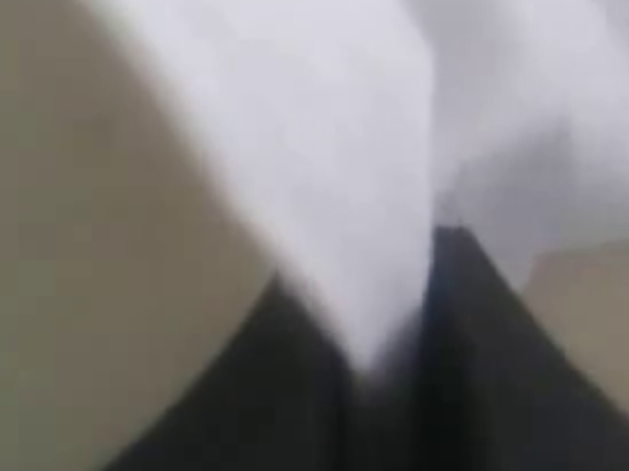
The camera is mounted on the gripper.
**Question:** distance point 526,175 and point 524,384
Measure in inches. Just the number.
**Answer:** 2.2

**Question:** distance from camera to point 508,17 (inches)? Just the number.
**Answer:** 5.5

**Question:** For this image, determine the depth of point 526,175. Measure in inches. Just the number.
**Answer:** 5.6

